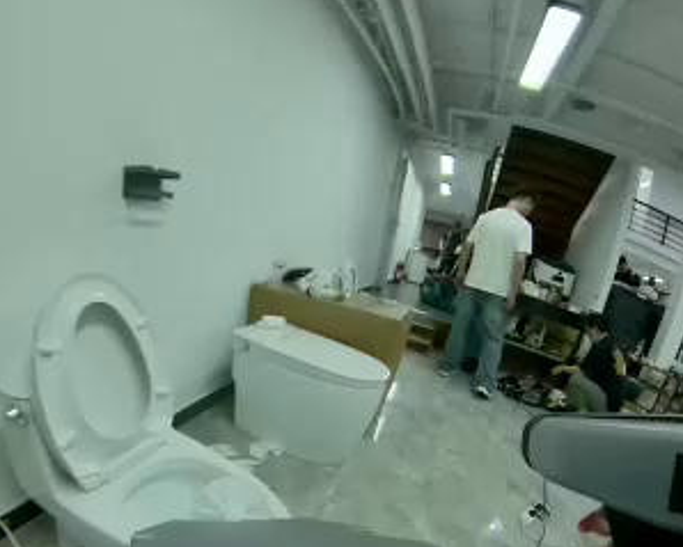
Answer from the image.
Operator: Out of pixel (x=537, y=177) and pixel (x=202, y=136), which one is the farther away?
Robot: pixel (x=537, y=177)
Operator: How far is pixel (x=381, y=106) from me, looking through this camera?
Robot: 3.83m
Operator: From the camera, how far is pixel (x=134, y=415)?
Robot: 0.69m
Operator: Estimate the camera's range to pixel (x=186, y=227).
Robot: 1.33m
